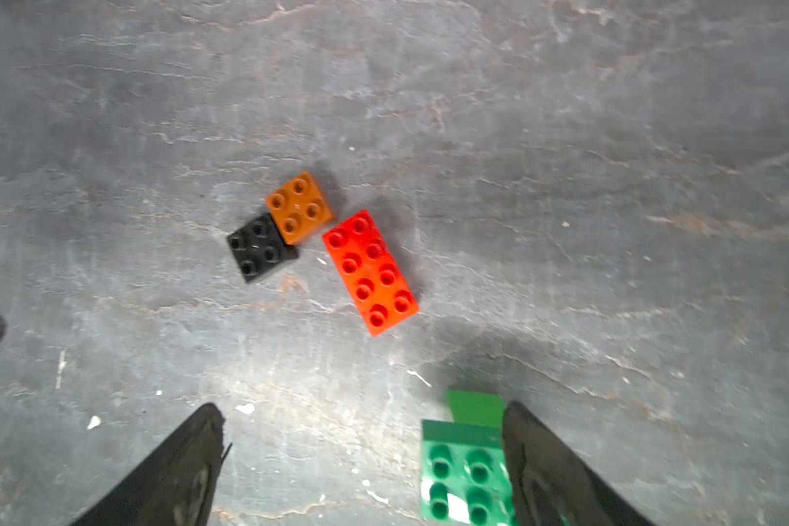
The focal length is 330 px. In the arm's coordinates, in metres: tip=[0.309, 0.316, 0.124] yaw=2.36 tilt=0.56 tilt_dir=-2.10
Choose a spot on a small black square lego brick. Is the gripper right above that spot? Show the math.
Small black square lego brick: at (259, 248)
Going straight down, the gripper lands at: (392, 331)
Gap right in the image ~ -0.081 m
Gap up in the image ~ 0.048 m
Image right, in the arm's axes = (cos(yaw), sin(yaw)) = (cos(2.36), sin(2.36)) = (-0.710, 0.704)
Image up, in the arm's axes = (-sin(yaw), cos(yaw)) = (-0.704, -0.710)
Move = gap right * image right + gap up * image up = -0.081 * (-0.710, 0.704) + 0.048 * (-0.704, -0.710) = (0.024, -0.091) m
Target = tip + move = (0.309, 0.316) + (0.024, -0.091) = (0.333, 0.225) m
Distance to move = sqrt(0.024**2 + (-0.091)**2) = 0.094 m
Lined up (within 0.02 m)? 0.094 >= 0.02, so no
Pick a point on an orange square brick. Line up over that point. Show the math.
Orange square brick: at (298, 205)
Going straight down, the gripper lands at: (392, 331)
Gap right in the image ~ -0.056 m
Gap up in the image ~ 0.072 m
Image right, in the arm's axes = (cos(yaw), sin(yaw)) = (cos(2.36), sin(2.36)) = (-0.710, 0.704)
Image up, in the arm's axes = (-sin(yaw), cos(yaw)) = (-0.704, -0.710)
Move = gap right * image right + gap up * image up = -0.056 * (-0.710, 0.704) + 0.072 * (-0.704, -0.710) = (-0.011, -0.091) m
Target = tip + move = (0.309, 0.316) + (-0.011, -0.091) = (0.298, 0.225) m
Distance to move = sqrt((-0.011)**2 + (-0.091)**2) = 0.092 m
Lined up before moving (within 0.02 m)? 0.092 >= 0.02, so no
